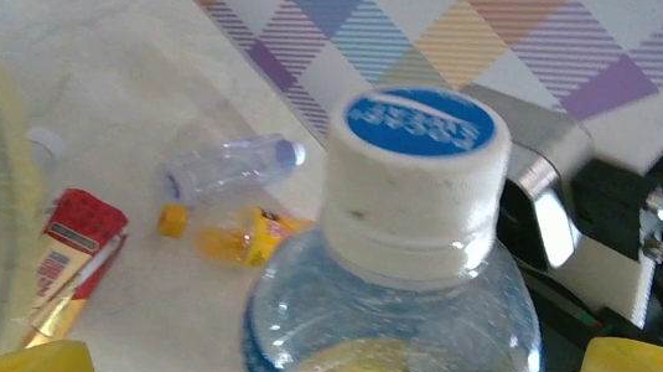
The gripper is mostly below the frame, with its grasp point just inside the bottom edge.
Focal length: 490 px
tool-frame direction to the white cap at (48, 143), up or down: down
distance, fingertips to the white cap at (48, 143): 16 in
